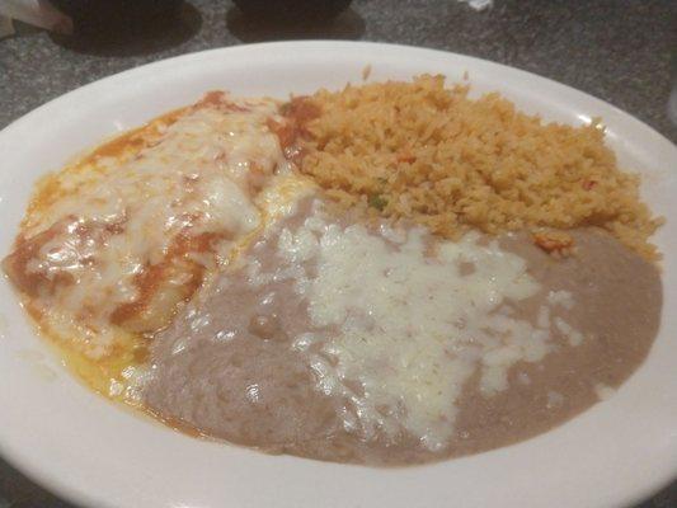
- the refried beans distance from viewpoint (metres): 0.36
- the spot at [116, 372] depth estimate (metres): 0.37
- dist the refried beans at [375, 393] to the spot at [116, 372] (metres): 0.09
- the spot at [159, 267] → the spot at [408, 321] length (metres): 0.09
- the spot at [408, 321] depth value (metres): 0.37
